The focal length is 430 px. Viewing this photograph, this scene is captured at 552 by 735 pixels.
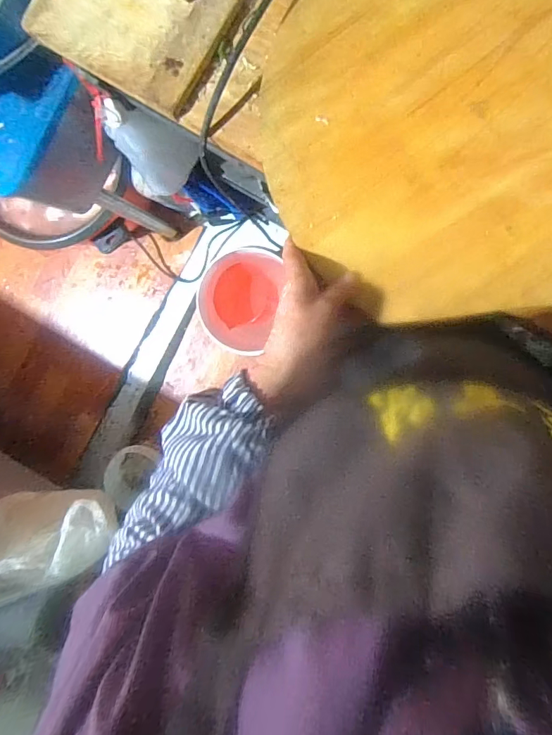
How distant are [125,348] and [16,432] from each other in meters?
0.333

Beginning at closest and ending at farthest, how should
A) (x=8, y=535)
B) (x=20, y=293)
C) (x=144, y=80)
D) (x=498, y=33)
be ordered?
(x=498, y=33) → (x=144, y=80) → (x=8, y=535) → (x=20, y=293)

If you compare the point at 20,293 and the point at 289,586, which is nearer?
the point at 289,586

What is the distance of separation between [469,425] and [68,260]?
1.180 metres

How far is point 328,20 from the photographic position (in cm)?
34.2

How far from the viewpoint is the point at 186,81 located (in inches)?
14.99

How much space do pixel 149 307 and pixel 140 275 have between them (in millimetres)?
91

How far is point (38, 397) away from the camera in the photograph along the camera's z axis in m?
1.207

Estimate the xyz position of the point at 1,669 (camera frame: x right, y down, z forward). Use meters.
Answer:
(-0.399, 0.427, 0.781)

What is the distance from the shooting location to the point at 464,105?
344 mm

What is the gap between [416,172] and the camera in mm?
362

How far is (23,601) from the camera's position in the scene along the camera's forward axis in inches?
31.36

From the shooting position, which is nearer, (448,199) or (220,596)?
(220,596)

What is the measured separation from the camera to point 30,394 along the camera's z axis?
1.201 meters

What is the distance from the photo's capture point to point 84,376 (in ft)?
3.972

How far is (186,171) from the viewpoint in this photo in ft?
2.080

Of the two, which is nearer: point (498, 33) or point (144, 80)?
point (498, 33)

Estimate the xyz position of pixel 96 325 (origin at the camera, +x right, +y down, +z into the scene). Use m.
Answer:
(-0.469, -0.130, 1.189)

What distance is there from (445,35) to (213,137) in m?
0.239

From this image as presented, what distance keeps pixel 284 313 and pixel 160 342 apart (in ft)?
2.889

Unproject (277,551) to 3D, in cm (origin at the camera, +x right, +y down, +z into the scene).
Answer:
(0.3, 8.5, 23.2)

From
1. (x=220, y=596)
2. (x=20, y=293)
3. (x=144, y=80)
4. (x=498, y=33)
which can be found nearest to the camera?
(x=220, y=596)

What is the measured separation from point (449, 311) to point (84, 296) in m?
1.052
